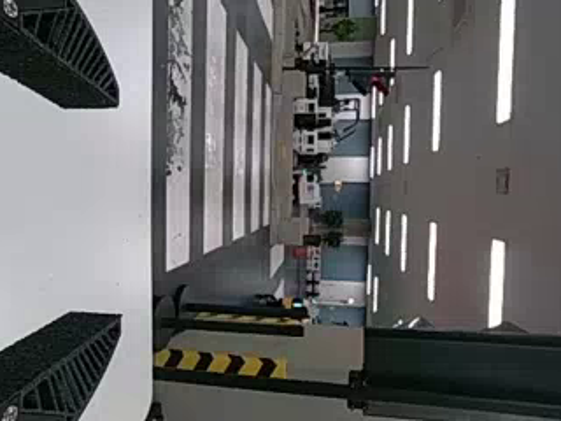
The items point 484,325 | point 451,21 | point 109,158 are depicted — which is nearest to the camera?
point 109,158

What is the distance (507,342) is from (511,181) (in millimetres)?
2703

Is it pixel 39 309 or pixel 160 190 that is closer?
pixel 39 309

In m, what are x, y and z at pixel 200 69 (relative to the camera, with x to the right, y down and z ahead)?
(-0.625, -1.101, 2.927)

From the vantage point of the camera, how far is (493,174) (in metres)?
4.03

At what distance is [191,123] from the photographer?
2.79 m

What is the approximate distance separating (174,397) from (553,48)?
374.9 centimetres

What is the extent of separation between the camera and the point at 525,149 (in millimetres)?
3429

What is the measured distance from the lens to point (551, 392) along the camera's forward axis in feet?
4.45

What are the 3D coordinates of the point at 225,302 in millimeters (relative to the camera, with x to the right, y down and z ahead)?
(-563, 929, 3827)

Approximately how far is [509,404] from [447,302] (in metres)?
4.37

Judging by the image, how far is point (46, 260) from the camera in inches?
14.37

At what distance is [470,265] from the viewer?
4.58 meters

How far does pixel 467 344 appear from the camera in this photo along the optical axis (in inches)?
56.55

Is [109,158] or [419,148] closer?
[109,158]

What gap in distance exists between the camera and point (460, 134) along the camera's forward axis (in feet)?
16.67

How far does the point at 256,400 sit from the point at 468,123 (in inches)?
165.15

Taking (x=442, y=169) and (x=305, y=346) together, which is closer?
(x=305, y=346)

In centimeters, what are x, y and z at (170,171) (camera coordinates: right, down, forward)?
(-71.2, -25.6, 243.1)

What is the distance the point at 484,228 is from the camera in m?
4.23

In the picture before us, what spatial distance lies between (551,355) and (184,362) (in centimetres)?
178.8

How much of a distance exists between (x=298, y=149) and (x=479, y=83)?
5001 millimetres

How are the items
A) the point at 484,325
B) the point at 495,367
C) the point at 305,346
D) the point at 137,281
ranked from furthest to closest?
the point at 484,325
the point at 305,346
the point at 495,367
the point at 137,281
